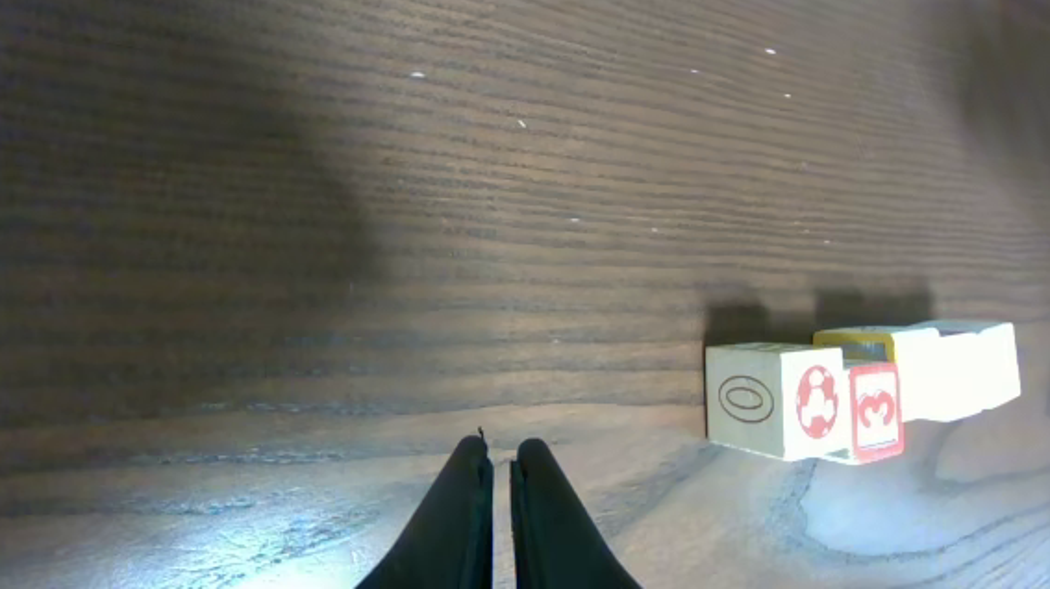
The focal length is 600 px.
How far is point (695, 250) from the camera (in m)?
0.198
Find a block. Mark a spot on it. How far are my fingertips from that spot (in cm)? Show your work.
Where the fingertips would meet: at (495, 470), depth ≈ 9.5 cm
Block: at (776, 384), depth ≈ 17.1 cm
Forward = object depth - fingertip depth = 17.1 - 9.5 = 7.6 cm
Right of the fingertips ≈ 8.0 cm
Down from the fingertips ≈ 0.3 cm
Distance = √(forward² + right² + down²) = √(7.6² + 8.0² + 0.3²) = 11.0 cm
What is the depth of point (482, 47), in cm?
16.1
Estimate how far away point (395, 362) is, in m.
0.143
